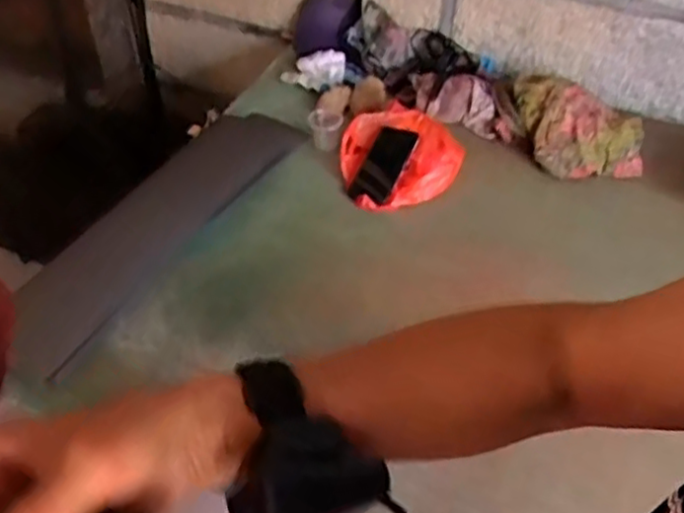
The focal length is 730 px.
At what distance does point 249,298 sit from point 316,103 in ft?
1.38

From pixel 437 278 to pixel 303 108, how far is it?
15.60 inches

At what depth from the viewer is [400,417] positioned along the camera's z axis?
1.177 ft

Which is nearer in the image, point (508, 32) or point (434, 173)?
point (434, 173)

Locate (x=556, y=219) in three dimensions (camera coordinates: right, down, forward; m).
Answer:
(0.357, -0.062, 1.198)

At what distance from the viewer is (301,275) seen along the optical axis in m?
1.12

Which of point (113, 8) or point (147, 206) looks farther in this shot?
point (113, 8)

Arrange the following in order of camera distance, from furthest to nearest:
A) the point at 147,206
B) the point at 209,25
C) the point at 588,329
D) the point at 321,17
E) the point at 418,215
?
the point at 209,25 > the point at 321,17 > the point at 418,215 > the point at 147,206 > the point at 588,329

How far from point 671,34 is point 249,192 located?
80.5 centimetres

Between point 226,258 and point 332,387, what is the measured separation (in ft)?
2.51

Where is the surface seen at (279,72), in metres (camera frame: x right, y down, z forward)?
(-0.114, -0.339, 1.342)

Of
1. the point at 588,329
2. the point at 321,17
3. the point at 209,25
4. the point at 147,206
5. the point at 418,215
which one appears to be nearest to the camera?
the point at 588,329

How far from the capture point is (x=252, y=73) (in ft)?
4.99

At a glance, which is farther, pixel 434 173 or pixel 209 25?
pixel 209 25

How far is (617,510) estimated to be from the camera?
0.82m

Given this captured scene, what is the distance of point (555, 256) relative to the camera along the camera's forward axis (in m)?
1.22

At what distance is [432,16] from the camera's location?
1.26 m

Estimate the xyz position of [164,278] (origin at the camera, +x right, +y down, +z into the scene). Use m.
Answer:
(-0.259, 0.032, 1.068)

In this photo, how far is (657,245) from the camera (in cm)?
118.5

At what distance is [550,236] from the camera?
1.21 m

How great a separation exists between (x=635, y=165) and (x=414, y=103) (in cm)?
40.1

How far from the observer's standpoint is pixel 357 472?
329mm

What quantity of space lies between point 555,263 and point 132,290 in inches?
27.01
